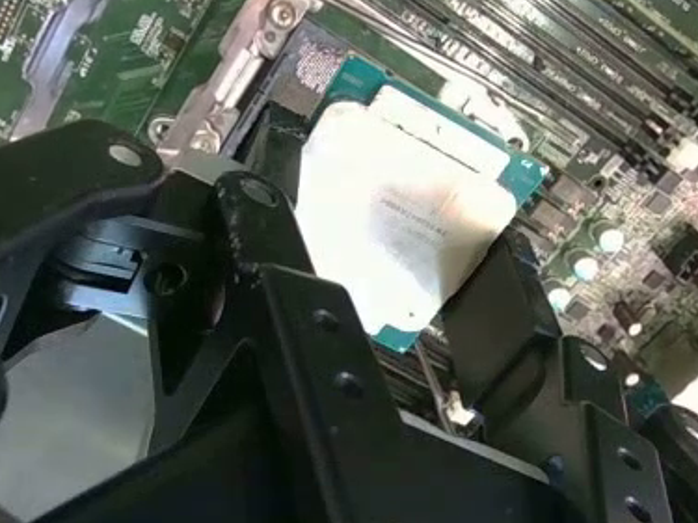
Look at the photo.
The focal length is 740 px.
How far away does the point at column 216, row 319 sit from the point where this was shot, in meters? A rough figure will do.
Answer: 0.11 m
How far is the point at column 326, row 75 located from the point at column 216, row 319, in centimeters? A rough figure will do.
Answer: 13 cm
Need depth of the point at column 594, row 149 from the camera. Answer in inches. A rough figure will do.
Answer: 9 in
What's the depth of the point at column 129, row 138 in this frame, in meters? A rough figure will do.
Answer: 0.11 m
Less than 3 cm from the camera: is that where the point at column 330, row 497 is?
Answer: no
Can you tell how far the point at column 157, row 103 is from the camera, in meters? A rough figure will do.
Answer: 0.22 m
